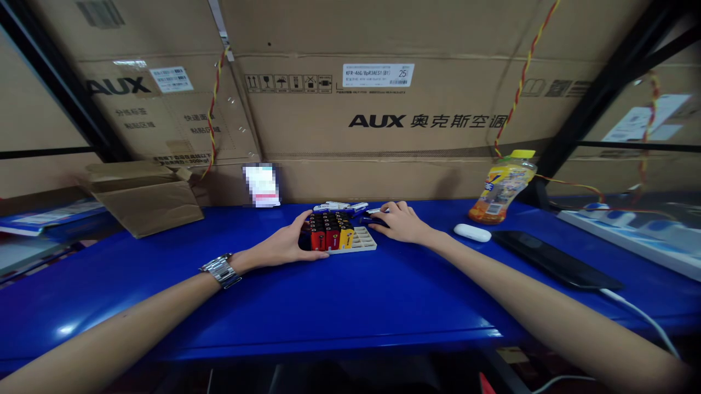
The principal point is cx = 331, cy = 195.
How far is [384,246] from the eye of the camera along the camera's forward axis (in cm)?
31.6

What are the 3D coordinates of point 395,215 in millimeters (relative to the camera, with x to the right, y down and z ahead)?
(129, 53, 339)

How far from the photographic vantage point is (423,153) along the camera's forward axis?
455 mm

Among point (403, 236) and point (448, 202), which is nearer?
point (403, 236)

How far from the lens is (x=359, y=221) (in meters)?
0.41

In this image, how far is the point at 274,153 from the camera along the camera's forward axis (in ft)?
1.49

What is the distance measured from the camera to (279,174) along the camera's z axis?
0.48 metres

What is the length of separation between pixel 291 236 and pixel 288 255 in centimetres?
3.8

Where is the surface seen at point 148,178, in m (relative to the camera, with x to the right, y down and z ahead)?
(-0.427, -0.051, 0.395)

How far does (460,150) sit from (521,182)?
169 mm

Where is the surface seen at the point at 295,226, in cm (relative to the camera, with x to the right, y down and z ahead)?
(-6.4, 7.3, 30.4)

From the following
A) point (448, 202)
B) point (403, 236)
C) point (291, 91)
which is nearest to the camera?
point (403, 236)

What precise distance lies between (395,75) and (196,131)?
469 millimetres

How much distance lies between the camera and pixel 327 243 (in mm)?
297

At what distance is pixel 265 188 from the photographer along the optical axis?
484 mm

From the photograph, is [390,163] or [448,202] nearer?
[390,163]

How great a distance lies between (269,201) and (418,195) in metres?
0.46

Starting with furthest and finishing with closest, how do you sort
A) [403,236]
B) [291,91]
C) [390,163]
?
[390,163], [291,91], [403,236]

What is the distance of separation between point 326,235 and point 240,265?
0.14 meters

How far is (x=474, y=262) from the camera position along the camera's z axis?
24.5 cm

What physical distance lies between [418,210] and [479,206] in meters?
0.13

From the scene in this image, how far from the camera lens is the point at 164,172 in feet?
1.36
